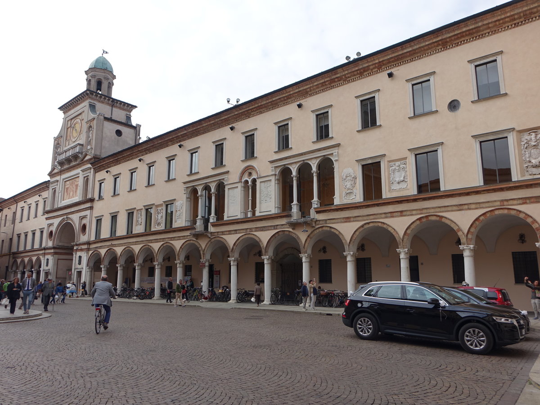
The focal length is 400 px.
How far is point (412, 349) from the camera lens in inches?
359

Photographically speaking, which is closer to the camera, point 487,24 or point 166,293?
point 487,24

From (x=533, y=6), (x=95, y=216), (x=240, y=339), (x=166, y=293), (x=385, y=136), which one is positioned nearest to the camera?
(x=240, y=339)

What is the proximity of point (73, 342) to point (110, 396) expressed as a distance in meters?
5.30

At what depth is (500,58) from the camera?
16.8 meters

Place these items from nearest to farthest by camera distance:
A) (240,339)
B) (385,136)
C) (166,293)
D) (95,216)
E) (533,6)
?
(240,339) → (533,6) → (385,136) → (166,293) → (95,216)

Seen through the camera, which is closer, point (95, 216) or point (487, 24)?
point (487, 24)

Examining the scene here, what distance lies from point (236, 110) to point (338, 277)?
12532 mm

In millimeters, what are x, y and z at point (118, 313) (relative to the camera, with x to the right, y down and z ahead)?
(-6893, 5050, 18359)

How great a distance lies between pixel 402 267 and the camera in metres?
17.9

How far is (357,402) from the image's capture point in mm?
5379

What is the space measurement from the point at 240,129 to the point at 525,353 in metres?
20.8

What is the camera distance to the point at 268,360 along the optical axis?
7.96m

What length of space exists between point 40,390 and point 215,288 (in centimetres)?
2368

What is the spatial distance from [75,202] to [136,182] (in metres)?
10.6

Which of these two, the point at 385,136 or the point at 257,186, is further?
the point at 257,186

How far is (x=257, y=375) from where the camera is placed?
6.75m

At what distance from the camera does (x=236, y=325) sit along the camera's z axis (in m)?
13.9

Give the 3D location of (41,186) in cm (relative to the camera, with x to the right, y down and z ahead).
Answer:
(-2782, -195, 4912)

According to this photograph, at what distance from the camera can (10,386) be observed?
6.10 meters

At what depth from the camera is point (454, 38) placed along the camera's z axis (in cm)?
1794

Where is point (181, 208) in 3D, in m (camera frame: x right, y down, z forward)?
(-6.44, 0.44, 29.38)

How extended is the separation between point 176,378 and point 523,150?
15295 mm
